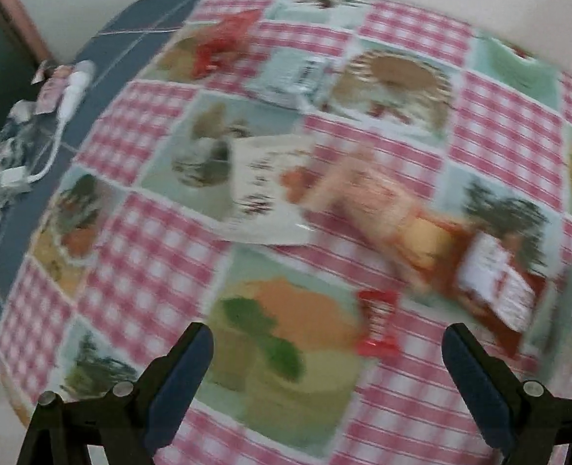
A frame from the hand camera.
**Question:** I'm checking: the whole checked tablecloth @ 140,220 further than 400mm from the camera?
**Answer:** Nope.

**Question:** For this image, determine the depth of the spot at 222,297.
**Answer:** Approximately 20.0cm.

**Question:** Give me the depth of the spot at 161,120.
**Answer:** Approximately 27.4cm.

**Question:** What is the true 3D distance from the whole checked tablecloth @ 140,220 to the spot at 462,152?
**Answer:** Approximately 27.2cm.

